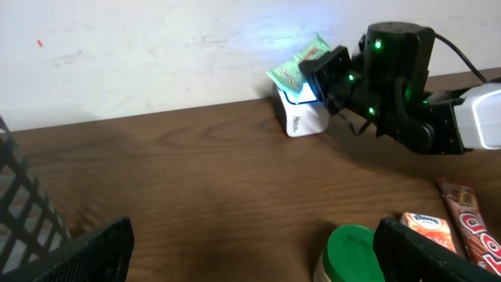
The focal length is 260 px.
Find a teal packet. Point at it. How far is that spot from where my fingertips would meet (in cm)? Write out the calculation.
Where the fingertips would meet: at (249, 231), depth ≈ 9.5 cm
Teal packet: at (286, 75), depth ≈ 46.3 cm
Forward = object depth − fingertip depth = 46.3 − 9.5 = 36.8 cm
Right of the fingertips ≈ 6.3 cm
Down from the fingertips ≈ -15.4 cm
Distance = √(forward² + right² + down²) = √(36.8² + 6.3² + (-15.4)²) = 40.4 cm
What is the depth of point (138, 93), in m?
0.52
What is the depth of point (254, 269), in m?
0.32
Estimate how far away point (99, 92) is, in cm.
50.2
